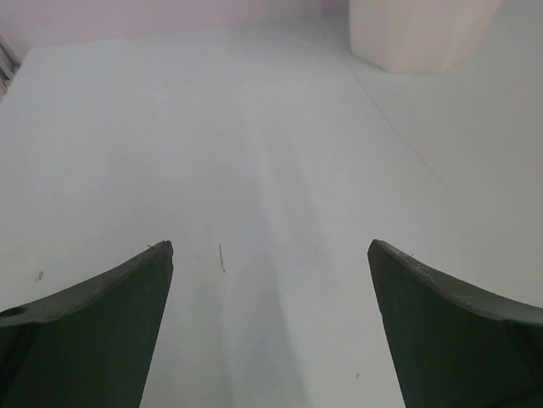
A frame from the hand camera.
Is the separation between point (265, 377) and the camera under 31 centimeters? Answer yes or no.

yes

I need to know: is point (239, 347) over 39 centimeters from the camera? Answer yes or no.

no

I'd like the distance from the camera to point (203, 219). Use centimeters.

approx. 27.9 centimeters

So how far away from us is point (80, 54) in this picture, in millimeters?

approx. 452 millimeters

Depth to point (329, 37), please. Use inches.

approx. 18.1 inches

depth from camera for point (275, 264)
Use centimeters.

approx. 25.2 centimeters

